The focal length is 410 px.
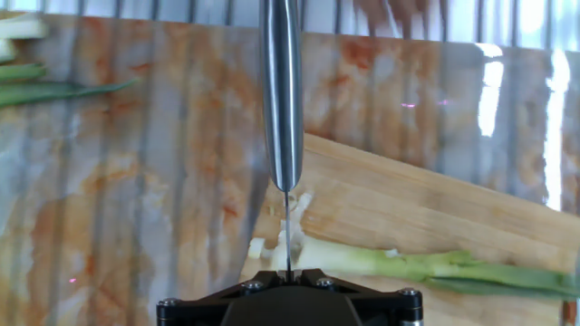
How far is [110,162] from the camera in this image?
0.43 meters

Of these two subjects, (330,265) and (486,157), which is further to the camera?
(486,157)

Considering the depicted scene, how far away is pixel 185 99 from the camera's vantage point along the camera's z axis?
0.44m

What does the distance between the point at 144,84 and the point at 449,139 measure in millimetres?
337

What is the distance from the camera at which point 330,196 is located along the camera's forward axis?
42.6cm

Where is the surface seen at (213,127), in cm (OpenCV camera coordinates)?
(-8.6, -4.5, 44.0)

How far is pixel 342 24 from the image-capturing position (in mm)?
460

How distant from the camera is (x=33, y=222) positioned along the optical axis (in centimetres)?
42.0

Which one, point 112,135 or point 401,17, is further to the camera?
point 401,17

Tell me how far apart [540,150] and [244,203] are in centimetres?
33.4

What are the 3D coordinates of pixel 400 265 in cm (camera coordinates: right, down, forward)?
(10.7, 9.7, 41.0)

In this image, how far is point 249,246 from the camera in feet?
1.34

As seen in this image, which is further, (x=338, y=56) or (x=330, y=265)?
(x=338, y=56)

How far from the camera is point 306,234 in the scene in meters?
0.42

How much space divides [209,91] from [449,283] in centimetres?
31.9

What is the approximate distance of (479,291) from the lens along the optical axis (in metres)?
0.42

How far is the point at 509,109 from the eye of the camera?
1.511 feet

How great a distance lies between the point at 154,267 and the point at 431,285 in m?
0.28

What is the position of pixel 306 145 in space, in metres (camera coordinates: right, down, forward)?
(0.014, -0.025, 0.428)

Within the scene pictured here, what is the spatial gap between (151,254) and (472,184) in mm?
346

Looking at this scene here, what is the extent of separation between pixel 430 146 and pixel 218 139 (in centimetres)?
23.1
